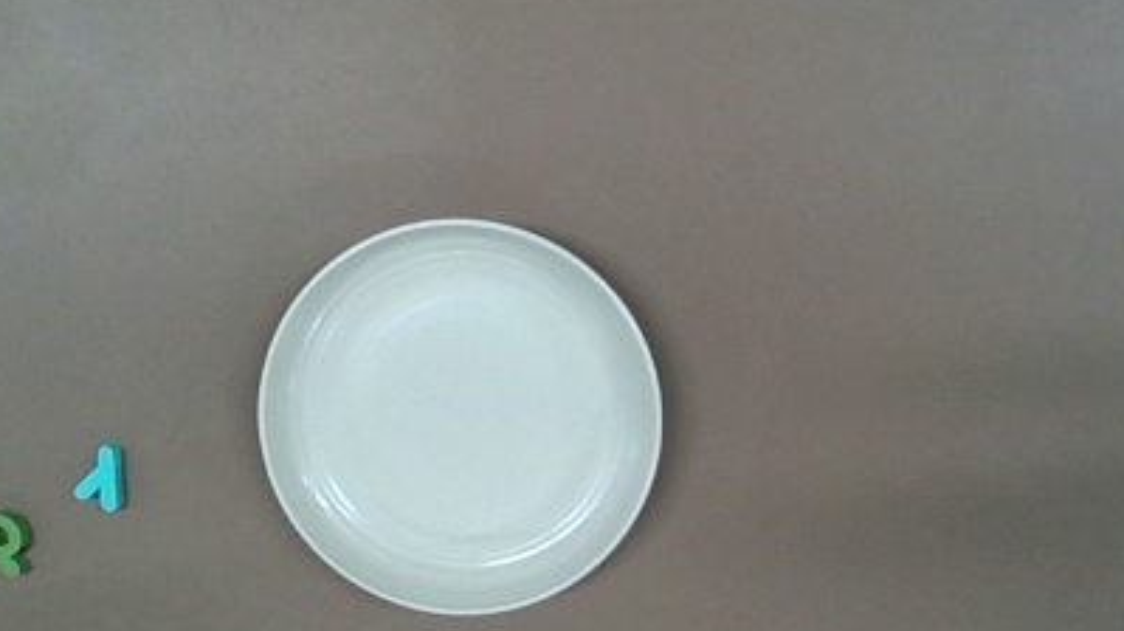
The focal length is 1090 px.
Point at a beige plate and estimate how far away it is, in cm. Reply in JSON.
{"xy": [463, 418], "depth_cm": 55.3}
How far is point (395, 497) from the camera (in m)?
0.559
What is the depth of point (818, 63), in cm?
53.0
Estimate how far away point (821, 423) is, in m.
0.551
